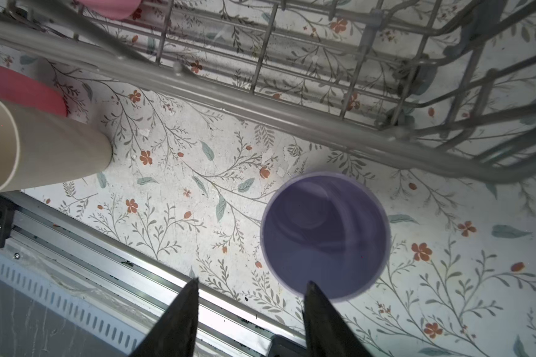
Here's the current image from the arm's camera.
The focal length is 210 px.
Q: In a right-to-left scan of the image, is the pink cup at (20, 87) met after or before the midpoint?
A: after
Q: A horizontal line sweeps down the photo from the top edge. Which of the beige plastic tumbler at (31, 147) or the pink cup at (20, 87) does it touch first?
A: the pink cup
Q: Nudging the beige plastic tumbler at (31, 147) sideways with fingers on its right side in the camera's view: toward the gripper or away from the gripper?
A: away from the gripper
Q: If the items were listed from top to bottom as they appear in the image, would the beige plastic tumbler at (31, 147) come before the pink cup at (20, 87)?
A: no
